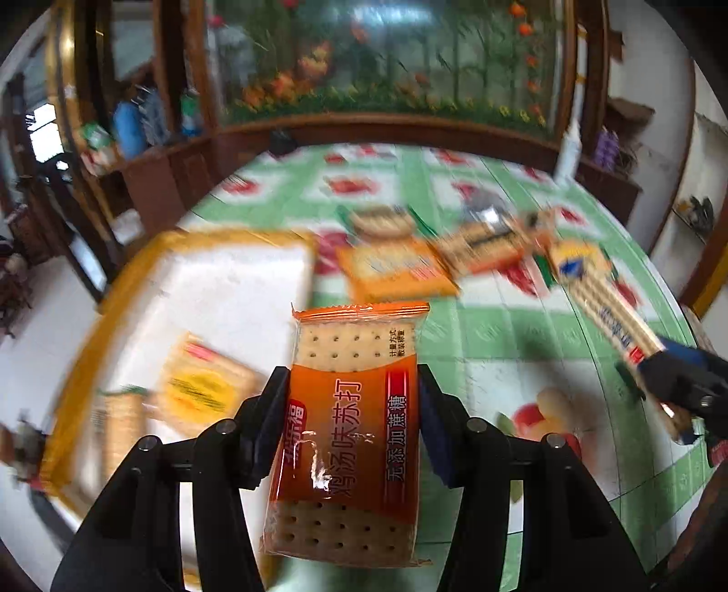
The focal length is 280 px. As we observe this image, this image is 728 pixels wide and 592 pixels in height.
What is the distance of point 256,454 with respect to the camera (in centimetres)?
6.9

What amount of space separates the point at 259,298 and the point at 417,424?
0.644 feet

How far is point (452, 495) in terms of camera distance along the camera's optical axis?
0.431 feet

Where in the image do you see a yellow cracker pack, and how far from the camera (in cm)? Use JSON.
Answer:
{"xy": [205, 387], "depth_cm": 16.6}

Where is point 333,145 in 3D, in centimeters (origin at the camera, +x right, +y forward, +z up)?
(-3.9, 61.1, 37.4)

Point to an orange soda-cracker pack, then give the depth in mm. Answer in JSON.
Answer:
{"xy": [355, 410], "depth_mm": 102}

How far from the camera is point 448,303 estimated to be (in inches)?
9.60

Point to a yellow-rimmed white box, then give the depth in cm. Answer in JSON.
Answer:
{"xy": [228, 273], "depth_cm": 27.6}

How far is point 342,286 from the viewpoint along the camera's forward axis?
264 millimetres

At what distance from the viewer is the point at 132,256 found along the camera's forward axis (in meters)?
0.80

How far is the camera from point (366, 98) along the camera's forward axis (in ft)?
3.44

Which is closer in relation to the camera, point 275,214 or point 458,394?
point 458,394

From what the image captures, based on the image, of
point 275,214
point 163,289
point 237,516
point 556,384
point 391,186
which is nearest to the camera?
point 237,516

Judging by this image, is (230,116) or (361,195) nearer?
(361,195)

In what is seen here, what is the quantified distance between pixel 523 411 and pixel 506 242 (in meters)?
0.17

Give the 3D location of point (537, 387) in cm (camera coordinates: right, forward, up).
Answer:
(14.8, 17.6, -7.0)

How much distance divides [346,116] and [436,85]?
45.9cm

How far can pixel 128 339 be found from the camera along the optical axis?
0.20 meters

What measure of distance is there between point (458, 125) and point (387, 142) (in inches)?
13.66

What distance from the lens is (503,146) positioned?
1.05 metres
